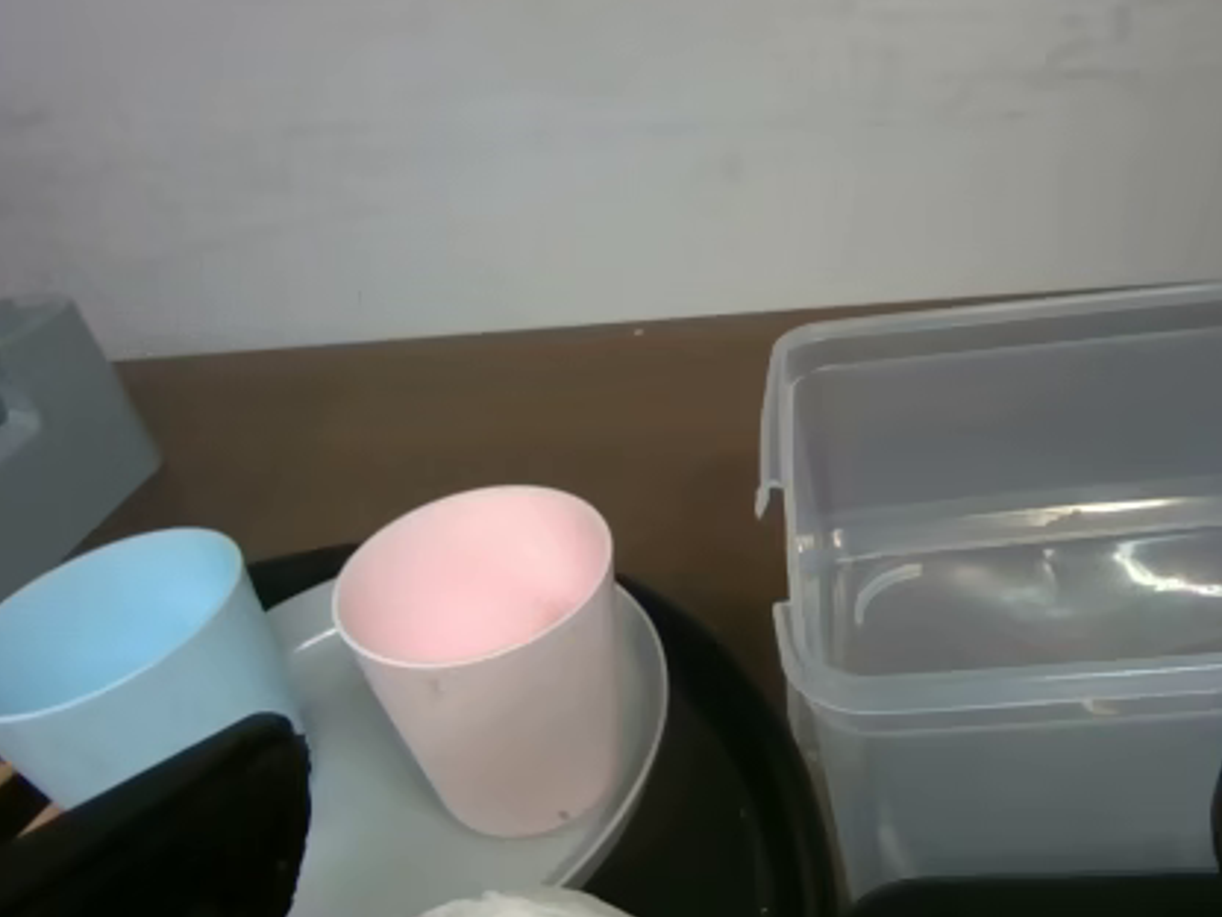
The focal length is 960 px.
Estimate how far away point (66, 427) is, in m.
0.47
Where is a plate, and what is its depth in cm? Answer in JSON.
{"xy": [395, 859], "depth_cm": 28.8}
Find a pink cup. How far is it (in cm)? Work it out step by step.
Location: (474, 595)
Edge pixels: (429, 504), (599, 797)
Size in pixels = sqrt((599 - 429)^2 + (797 - 504)^2) = 339 px
Actual size ≈ 10.2 cm
Distance from the camera = focal length * actual size / size in pixels = 960 * 10.2 / 339 = 28.9 cm
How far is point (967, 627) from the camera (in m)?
0.35
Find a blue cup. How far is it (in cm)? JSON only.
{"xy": [107, 695], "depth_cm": 23.6}
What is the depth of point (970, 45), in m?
0.55
